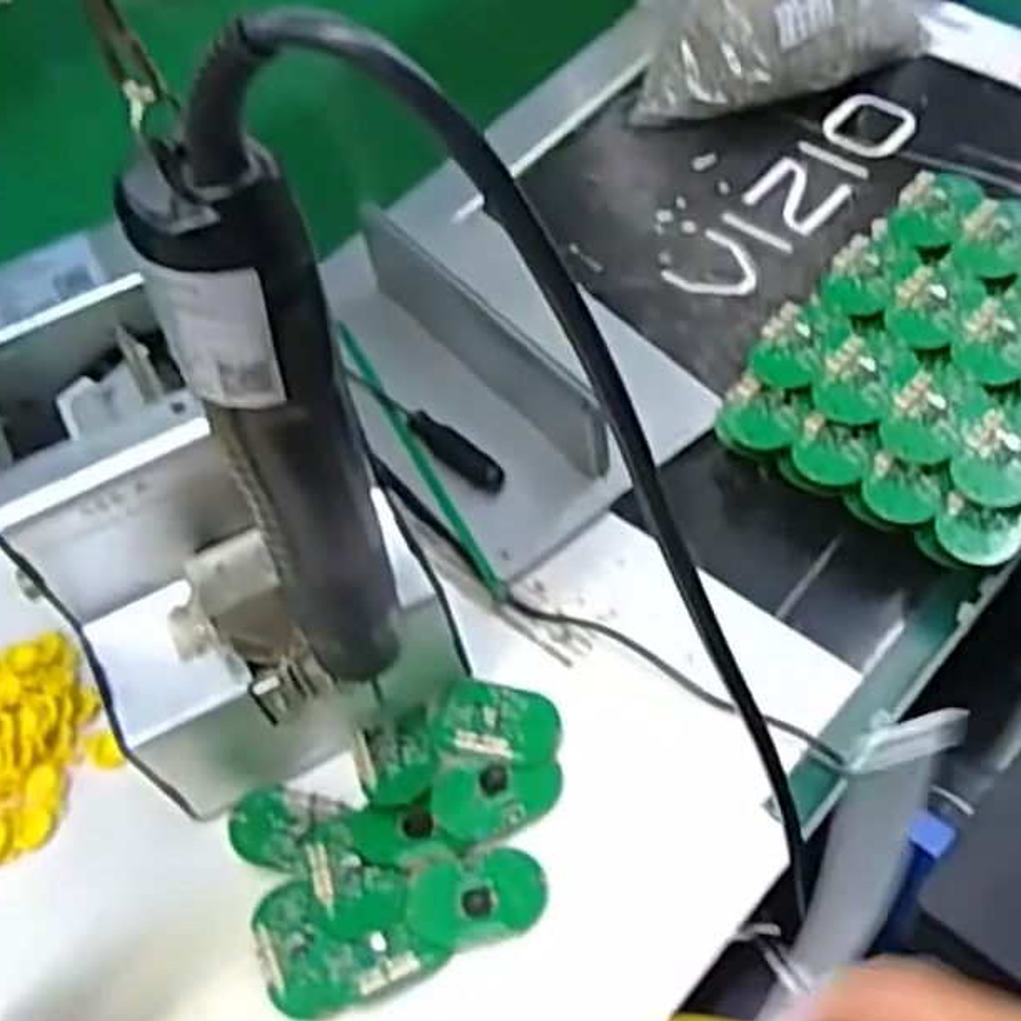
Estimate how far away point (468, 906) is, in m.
0.435
